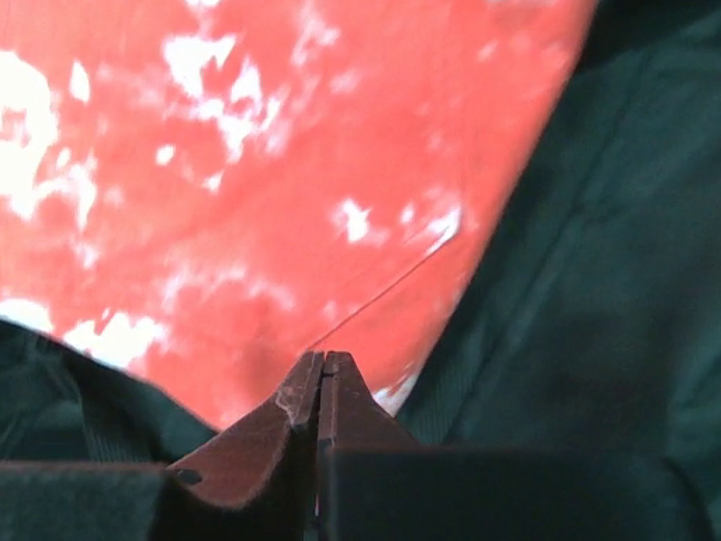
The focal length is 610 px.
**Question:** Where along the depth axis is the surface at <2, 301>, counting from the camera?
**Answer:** 8.4in.

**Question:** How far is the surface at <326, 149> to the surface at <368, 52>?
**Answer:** 1.3in.

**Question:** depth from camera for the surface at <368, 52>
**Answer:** 7.5in.

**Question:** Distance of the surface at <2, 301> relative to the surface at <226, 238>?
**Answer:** 3.3in.

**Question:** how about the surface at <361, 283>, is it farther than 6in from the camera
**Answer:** Yes.

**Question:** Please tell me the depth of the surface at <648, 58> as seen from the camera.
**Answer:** 8.3in.

